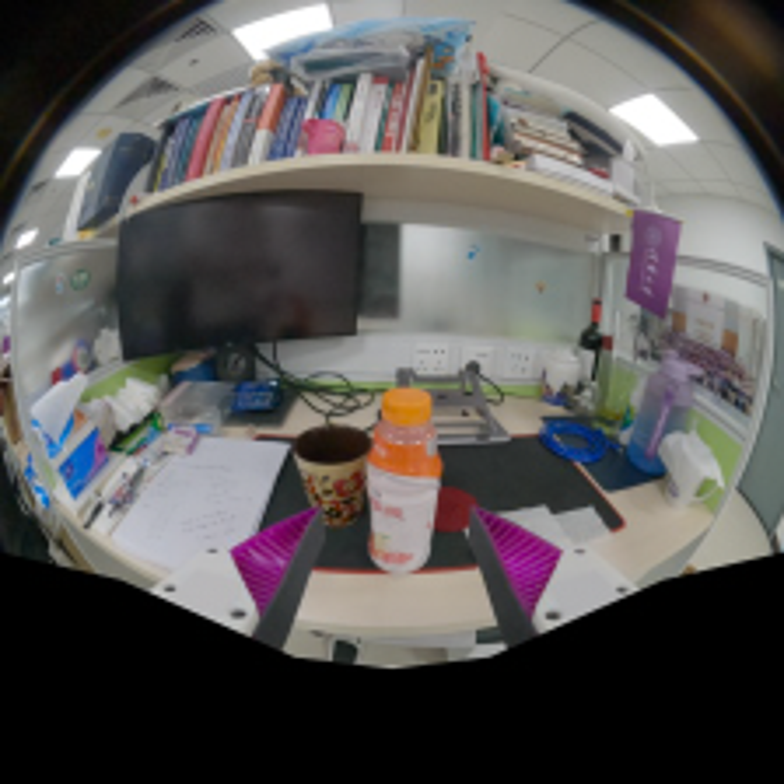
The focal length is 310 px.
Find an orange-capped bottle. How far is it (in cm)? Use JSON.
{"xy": [404, 460], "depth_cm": 23.8}
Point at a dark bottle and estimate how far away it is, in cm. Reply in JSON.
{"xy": [593, 337], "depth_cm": 64.4}
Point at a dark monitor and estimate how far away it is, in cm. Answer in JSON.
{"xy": [250, 267], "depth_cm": 52.9}
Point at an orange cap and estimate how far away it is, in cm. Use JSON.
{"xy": [397, 407], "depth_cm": 23.3}
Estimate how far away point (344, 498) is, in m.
0.324
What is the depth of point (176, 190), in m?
0.370
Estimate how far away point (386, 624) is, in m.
0.226
